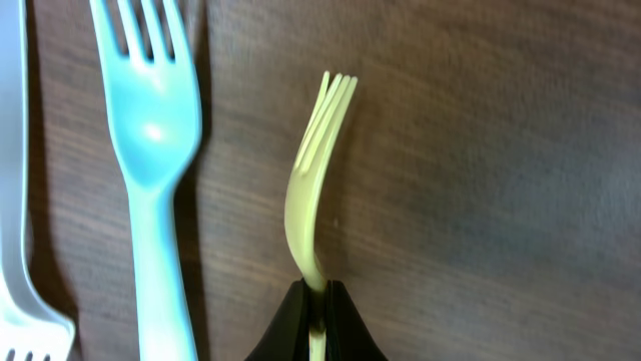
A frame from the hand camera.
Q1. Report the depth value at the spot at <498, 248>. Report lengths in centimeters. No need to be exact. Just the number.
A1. 10

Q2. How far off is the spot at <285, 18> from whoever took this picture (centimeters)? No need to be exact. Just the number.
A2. 8

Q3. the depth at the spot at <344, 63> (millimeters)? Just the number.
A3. 86

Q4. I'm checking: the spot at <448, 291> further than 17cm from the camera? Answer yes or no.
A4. no

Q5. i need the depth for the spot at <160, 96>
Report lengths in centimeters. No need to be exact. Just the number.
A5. 8

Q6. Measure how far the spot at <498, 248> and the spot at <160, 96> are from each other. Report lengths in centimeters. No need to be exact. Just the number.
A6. 11

